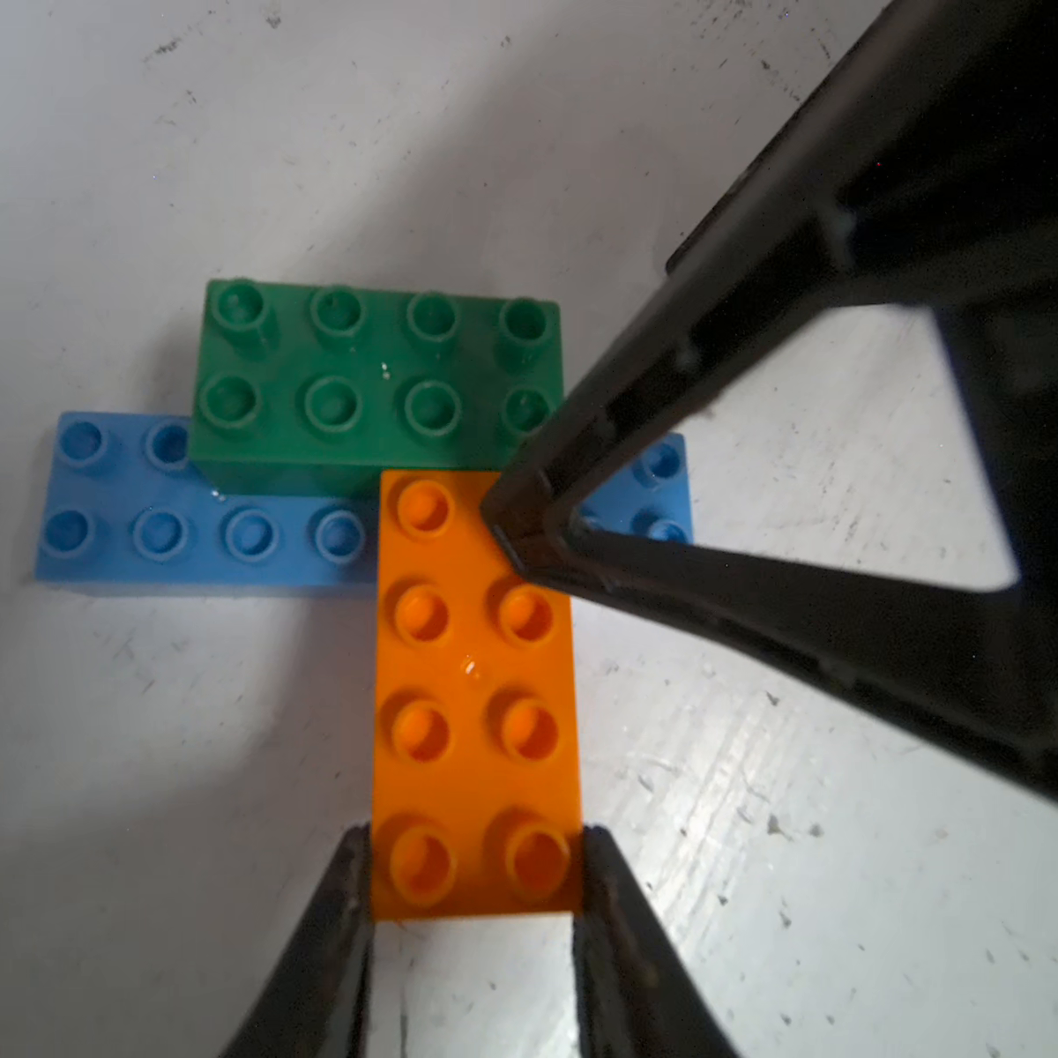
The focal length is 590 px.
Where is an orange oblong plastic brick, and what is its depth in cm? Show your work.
Location: (474, 758)
Endpoints: (376, 695), (574, 695)
Size in pixels = 574 - 376 = 198 px
Physical size ~ 3.0 cm
Distance from the camera = focal length * physical size / size in pixels = 590 * 3.0 / 198 = 8.9 cm
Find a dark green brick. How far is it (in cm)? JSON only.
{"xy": [351, 383], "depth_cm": 9.7}
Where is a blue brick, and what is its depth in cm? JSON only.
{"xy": [139, 523], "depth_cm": 10.6}
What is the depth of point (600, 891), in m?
0.08
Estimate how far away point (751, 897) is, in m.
0.13
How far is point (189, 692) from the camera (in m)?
0.12
